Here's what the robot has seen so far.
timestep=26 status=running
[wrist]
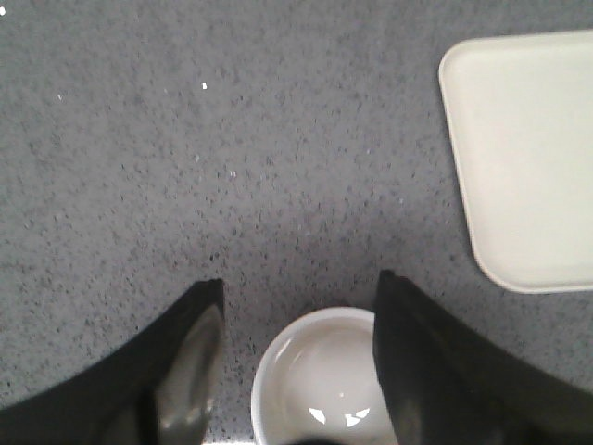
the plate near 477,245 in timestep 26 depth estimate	0.33 m
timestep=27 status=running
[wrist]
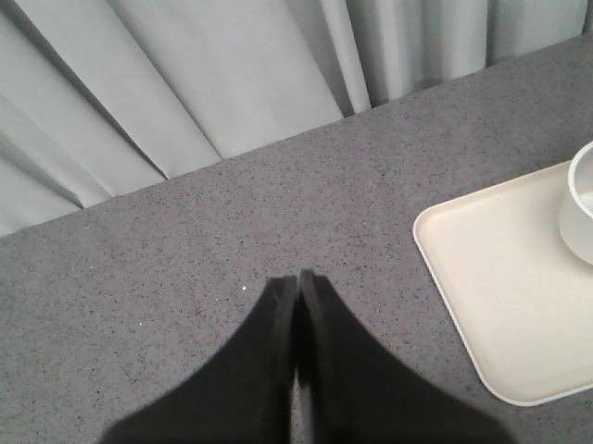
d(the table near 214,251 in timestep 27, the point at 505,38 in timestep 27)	0.51 m
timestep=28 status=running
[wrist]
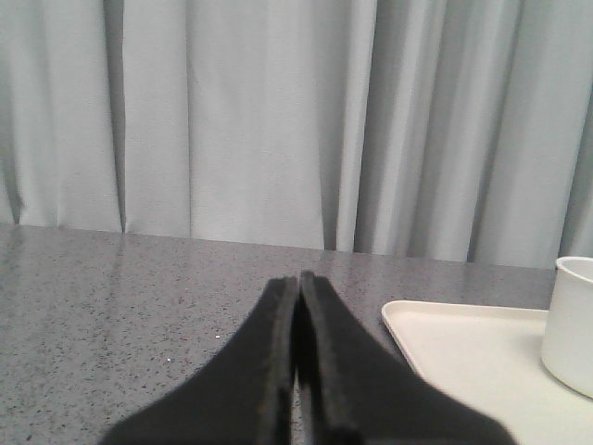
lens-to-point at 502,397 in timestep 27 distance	0.39 m
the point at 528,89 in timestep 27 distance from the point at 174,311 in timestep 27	0.53 m
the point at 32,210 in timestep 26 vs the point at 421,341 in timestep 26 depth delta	0.28 m
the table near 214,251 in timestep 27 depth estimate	0.58 m
